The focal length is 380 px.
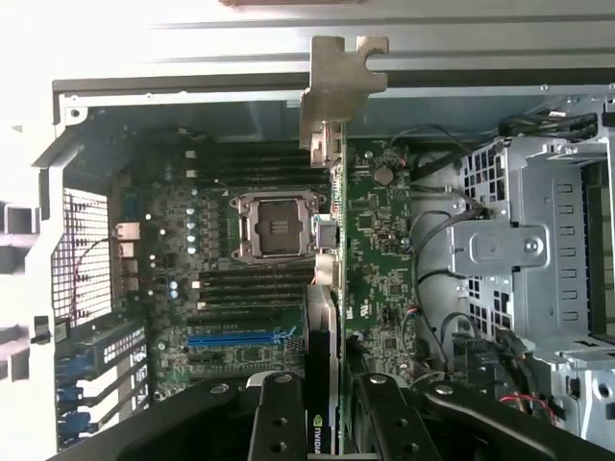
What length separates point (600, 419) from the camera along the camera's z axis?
30.1 centimetres

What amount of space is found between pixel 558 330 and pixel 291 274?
25.2 cm

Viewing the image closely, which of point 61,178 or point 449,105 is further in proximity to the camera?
point 449,105

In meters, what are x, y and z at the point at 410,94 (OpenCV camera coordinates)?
(0.072, -0.097, 0.260)

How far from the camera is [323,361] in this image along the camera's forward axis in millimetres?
127

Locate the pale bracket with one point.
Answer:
[341, 86]

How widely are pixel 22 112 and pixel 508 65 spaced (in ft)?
1.537

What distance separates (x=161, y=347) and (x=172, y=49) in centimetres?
33.1

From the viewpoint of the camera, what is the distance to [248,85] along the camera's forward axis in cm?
25.5

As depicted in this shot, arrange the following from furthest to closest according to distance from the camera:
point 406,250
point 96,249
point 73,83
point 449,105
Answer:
point 406,250, point 96,249, point 449,105, point 73,83

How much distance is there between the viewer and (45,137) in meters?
0.254

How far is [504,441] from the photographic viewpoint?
0.269 feet

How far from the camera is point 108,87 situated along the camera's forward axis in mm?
253

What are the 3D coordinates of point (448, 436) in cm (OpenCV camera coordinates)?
(3.6, 5.1, 9.4)

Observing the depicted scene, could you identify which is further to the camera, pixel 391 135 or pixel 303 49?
pixel 303 49

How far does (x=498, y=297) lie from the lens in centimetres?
35.5

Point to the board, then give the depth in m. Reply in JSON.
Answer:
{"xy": [384, 241], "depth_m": 0.408}

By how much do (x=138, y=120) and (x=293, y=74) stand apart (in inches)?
5.77

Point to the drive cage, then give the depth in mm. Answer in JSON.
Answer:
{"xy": [538, 241], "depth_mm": 331}

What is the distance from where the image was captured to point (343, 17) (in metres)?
0.435
